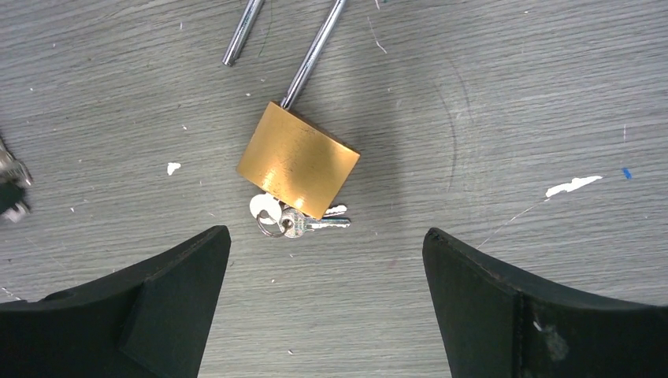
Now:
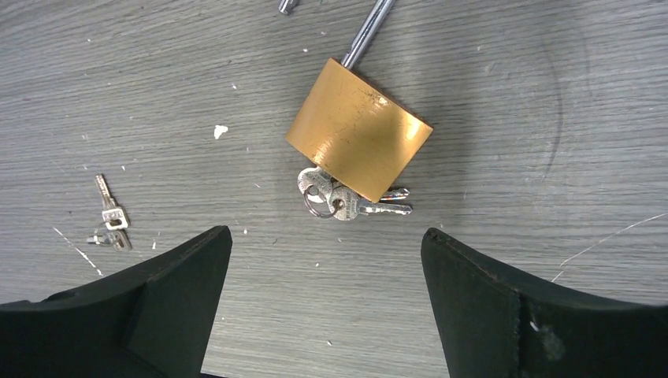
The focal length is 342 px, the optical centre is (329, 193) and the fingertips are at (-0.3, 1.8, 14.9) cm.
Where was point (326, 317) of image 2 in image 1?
[285, 328]
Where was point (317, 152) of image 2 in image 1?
[265, 180]
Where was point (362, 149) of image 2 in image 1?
[304, 175]
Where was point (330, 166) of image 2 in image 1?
[278, 192]
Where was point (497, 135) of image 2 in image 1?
[410, 156]
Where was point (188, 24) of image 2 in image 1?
[137, 73]
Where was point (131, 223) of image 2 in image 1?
[82, 263]
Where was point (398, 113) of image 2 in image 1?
[331, 143]
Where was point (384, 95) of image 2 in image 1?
[318, 130]
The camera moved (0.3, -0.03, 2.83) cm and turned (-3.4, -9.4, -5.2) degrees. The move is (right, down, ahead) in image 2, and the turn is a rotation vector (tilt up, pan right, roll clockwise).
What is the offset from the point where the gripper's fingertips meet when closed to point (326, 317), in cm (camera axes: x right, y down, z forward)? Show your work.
In image 1: (285, 328)
Lens distortion: small
With the camera's turn undone = (285, 328) rotated by (3.4, 9.4, 5.2) degrees = (331, 302)
Shift in y = 302 - 317 = -15 px
Pixels from centre = 302 - 193 = 109 px
Depth = (focal length · move down - pixels from centre · move ahead) / shift = (342 · (-0.03) - 109 · 2.83) / (-15) = (-10.26 - 308.47) / (-15) = -318.73 / (-15) = 21.2 cm
Right of the camera = (x - centre x) · depth / focal length = (326 - 329) · 21.2 / 342 = -0.2 cm
Down from the camera = (y - centre y) · depth / focal length = (317 - 193) · 21.2 / 342 = 7.7 cm
From the fingertips = (right, down, depth) - fingertips = (-0.2, 7.7, 21.2) - (-0.3, 1.8, 14.9) = (0.1, 5.9, 6.3) cm
Between the fingers? no
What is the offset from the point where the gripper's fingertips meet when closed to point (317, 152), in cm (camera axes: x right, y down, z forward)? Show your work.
In image 1: (265, 180)
Lens distortion: small
With the camera's turn undone = (265, 180) rotated by (3.4, 9.4, 5.2) degrees = (324, 157)
Shift in x = 324 - 317 = 7 px, too small to triangulate
Estimated depth ≈ 16.3 cm
Right of the camera = (x - centre x) · depth / focal length = (317 - 329) · 16.3 / 342 = -0.6 cm
Down from the camera = (y - centre y) · depth / focal length = (152 - 193) · 16.3 / 342 = -2.0 cm
From the fingertips = (right, down, depth) - fingertips = (-0.6, -2.0, 16.3) - (-0.3, 1.8, 14.9) = (-0.3, -3.8, 1.4) cm
Between the fingers? no
